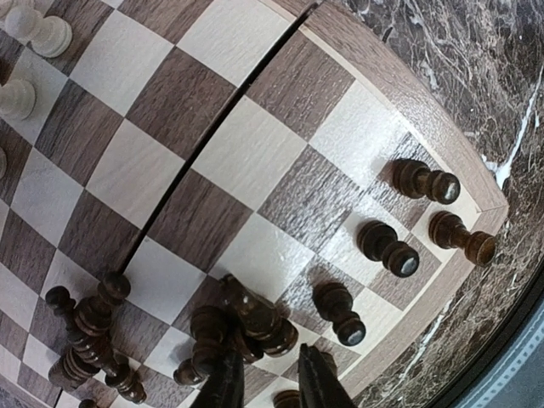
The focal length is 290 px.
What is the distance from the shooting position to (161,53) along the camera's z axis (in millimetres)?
87

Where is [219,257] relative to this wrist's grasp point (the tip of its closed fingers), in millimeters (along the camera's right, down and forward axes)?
(-19, -35, 15)

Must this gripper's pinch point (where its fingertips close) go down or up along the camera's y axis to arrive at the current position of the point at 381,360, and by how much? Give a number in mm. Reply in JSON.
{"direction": "down", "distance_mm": 30}

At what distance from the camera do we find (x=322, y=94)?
0.317 ft

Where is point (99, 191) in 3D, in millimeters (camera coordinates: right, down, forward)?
(-61, -5, 96)

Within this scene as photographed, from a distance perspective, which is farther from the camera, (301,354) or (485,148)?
(485,148)

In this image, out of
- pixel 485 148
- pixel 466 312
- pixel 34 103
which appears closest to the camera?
pixel 34 103

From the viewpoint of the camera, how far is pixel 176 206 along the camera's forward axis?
0.330 feet

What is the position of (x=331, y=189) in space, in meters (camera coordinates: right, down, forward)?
(0.025, -0.006, 0.106)

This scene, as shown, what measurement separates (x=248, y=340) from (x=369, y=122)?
0.094m

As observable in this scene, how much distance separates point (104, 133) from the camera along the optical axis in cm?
9.1

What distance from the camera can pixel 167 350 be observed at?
11.6 centimetres

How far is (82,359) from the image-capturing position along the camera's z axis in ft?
0.318

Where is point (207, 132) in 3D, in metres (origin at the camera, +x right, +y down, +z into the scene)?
(-0.019, -0.025, 0.096)

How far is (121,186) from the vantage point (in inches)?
3.81

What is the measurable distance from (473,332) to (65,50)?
303mm

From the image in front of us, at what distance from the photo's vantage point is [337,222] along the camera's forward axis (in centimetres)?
10.9

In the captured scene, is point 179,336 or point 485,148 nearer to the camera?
point 179,336

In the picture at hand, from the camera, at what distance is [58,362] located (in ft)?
0.331

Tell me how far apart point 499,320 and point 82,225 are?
0.970ft

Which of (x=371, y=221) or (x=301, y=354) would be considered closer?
(x=301, y=354)

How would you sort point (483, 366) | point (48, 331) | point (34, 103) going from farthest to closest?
point (483, 366) > point (48, 331) > point (34, 103)

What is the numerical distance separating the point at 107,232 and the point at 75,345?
51 mm

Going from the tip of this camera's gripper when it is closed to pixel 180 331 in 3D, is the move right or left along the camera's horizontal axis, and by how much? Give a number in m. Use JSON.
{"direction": "left", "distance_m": 0.038}

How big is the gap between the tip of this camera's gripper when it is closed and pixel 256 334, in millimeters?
11

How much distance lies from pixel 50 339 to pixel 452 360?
278 mm

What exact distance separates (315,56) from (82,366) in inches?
6.18
